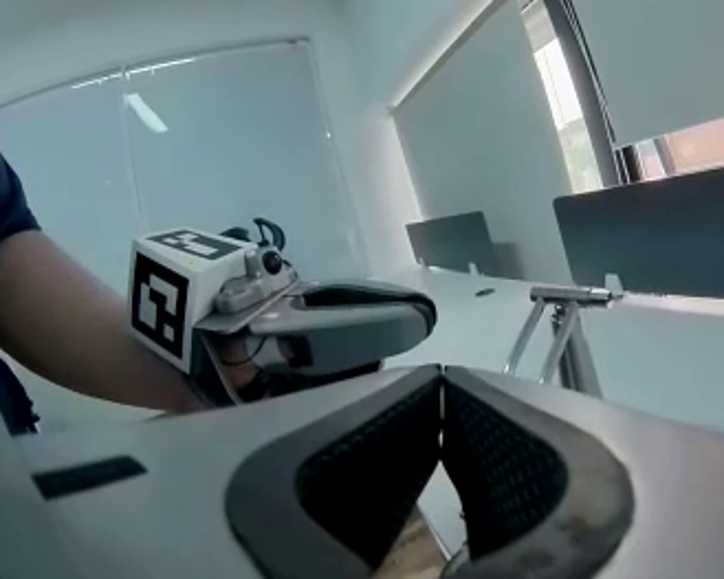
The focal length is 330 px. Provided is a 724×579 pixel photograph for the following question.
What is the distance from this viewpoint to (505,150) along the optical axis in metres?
1.07

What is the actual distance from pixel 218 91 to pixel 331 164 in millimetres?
828

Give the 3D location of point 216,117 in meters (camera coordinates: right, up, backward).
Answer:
(-0.912, 0.961, -1.817)

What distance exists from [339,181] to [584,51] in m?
1.57

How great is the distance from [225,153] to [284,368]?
199.8 cm

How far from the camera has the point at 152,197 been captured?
1.80 meters

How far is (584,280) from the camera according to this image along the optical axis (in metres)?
0.70

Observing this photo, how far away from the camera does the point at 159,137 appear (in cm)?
176.0

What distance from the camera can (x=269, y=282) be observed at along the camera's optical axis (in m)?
0.24

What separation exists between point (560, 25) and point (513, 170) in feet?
1.76

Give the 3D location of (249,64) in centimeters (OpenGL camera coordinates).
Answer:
(-77.6, 133.5, -180.3)

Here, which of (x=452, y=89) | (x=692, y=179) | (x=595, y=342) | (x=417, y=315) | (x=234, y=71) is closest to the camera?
(x=417, y=315)

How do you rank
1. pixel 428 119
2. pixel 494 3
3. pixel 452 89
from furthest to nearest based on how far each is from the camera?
pixel 428 119 > pixel 452 89 > pixel 494 3

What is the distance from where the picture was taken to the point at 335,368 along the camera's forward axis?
19.1 centimetres

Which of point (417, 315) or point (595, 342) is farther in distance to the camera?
point (595, 342)

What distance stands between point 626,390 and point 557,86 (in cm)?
92.3

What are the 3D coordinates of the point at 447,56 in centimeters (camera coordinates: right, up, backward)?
(33.5, 101.5, -118.9)

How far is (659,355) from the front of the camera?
0.40m

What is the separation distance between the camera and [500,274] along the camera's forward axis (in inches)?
44.42

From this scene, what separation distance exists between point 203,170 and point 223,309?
1.96 m

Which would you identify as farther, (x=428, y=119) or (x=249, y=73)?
(x=249, y=73)

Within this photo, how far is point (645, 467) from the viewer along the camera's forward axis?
5.1 centimetres
